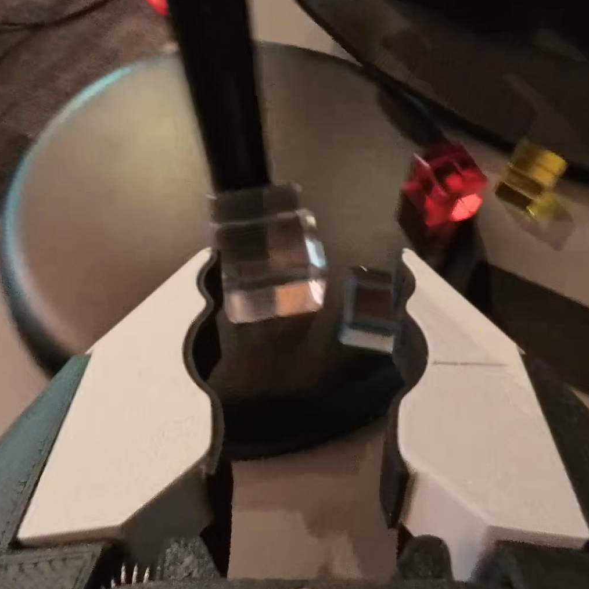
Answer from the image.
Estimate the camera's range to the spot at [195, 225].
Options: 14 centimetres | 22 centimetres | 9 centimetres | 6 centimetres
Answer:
22 centimetres
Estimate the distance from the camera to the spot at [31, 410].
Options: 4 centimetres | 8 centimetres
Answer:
8 centimetres
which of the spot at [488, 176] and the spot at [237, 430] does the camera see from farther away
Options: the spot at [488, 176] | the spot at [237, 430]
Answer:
the spot at [488, 176]
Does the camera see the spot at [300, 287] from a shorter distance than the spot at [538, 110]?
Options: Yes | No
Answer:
Yes
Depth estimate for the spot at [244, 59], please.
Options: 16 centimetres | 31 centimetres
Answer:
16 centimetres
